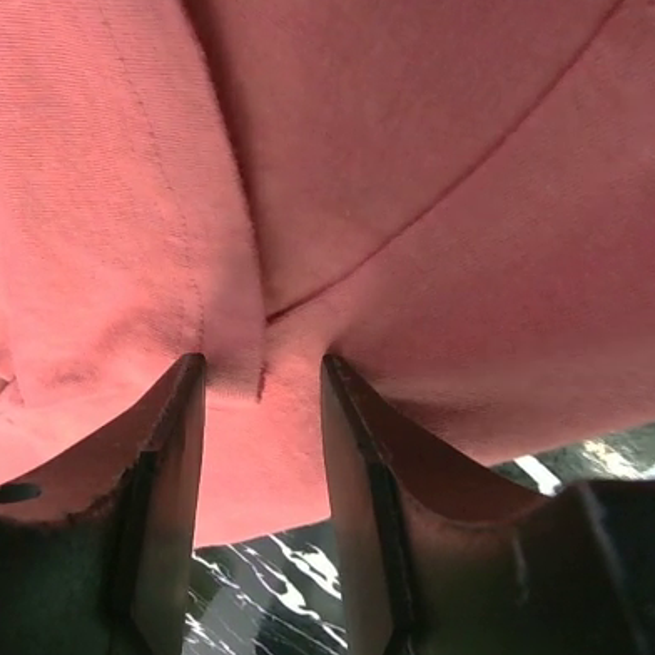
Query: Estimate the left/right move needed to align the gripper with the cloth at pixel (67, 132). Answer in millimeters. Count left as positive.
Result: +40
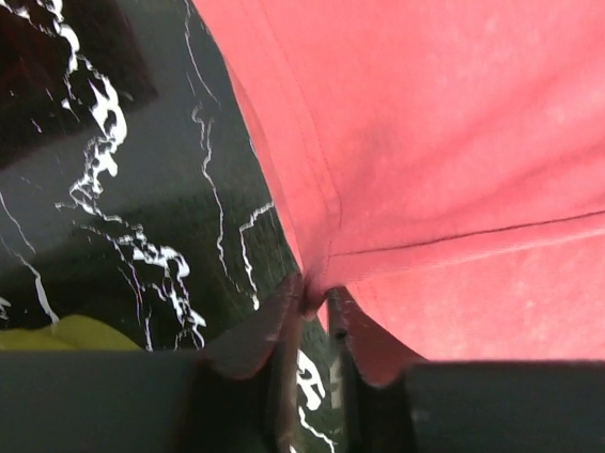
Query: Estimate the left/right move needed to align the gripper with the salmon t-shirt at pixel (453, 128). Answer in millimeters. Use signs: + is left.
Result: -49
